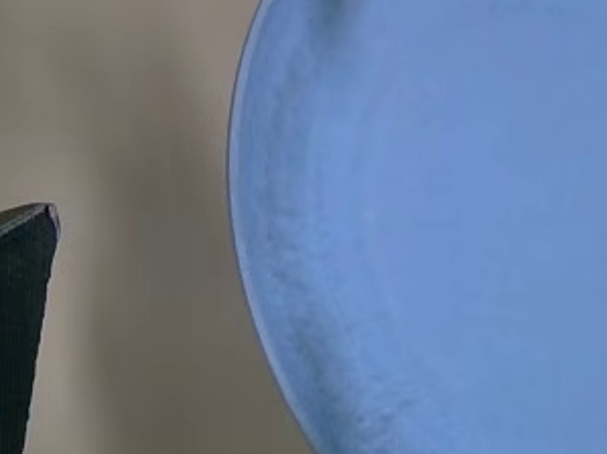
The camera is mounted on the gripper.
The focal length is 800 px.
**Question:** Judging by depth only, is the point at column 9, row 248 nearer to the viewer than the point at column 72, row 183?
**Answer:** yes

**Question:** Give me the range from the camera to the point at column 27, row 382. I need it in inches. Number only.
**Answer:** 3.5

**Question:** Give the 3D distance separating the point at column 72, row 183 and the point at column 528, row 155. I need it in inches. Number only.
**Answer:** 8.1

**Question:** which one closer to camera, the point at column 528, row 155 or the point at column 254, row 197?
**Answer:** point at column 254, row 197

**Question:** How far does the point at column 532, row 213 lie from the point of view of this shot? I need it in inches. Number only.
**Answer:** 7.9

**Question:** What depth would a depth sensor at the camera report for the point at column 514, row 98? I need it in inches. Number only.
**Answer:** 8.2

